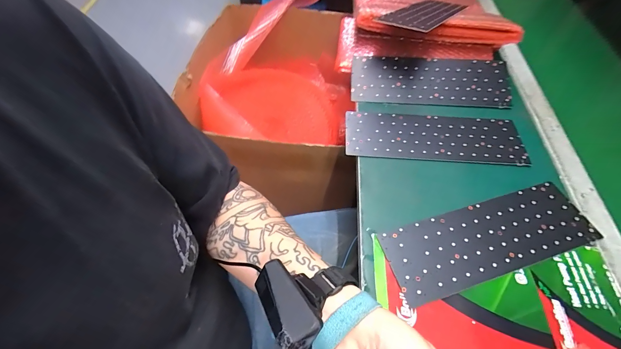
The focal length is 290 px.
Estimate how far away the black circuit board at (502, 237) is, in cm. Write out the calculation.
Endpoints: (392, 272), (578, 210)
Actual size ≈ 25.6 cm
Size in pixels = √((578 − 392)² + (272 − 210)²) = 196 px
Distance = focal length × actual size / size in pixels = 290 × 25.6 / 196 = 37.9 cm
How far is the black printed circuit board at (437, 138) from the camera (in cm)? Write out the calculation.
Endpoints: (345, 133), (522, 143)
Actual size ≈ 29.0 cm
Size in pixels = √((522 − 345)² + (143 − 133)²) = 177 px
Distance = focal length × actual size / size in pixels = 290 × 29.0 / 177 = 47.5 cm
